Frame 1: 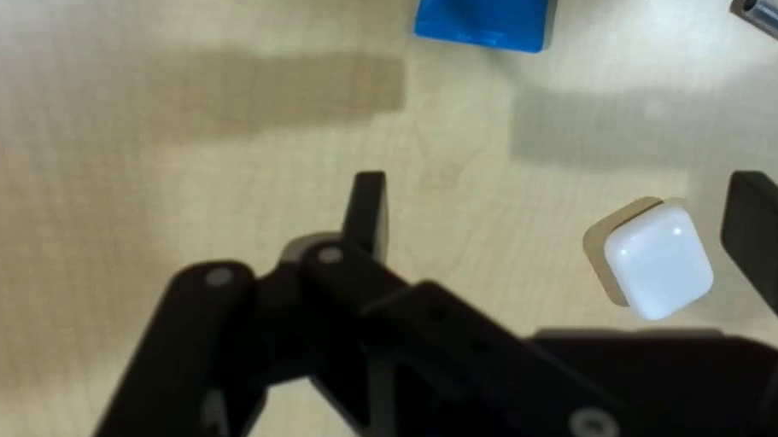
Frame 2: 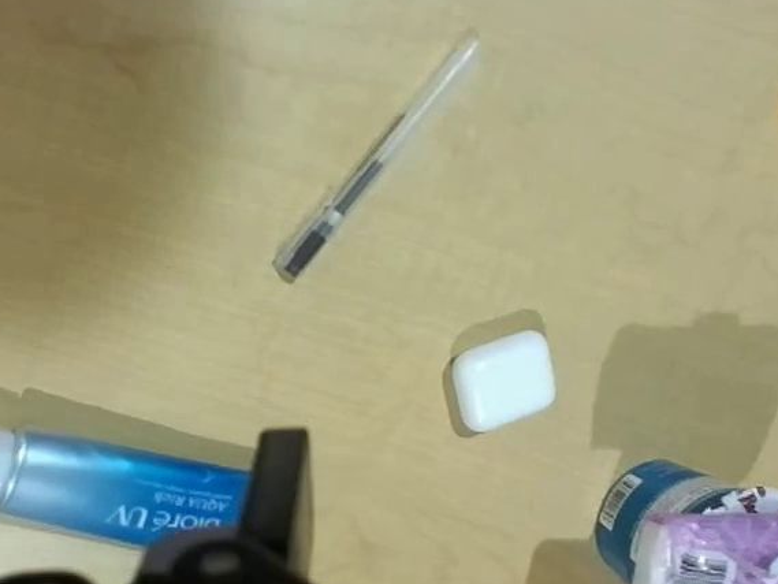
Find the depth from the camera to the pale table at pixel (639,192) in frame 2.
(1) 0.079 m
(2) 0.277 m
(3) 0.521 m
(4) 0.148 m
3
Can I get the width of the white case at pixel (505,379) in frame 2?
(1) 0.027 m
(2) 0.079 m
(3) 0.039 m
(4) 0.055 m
4
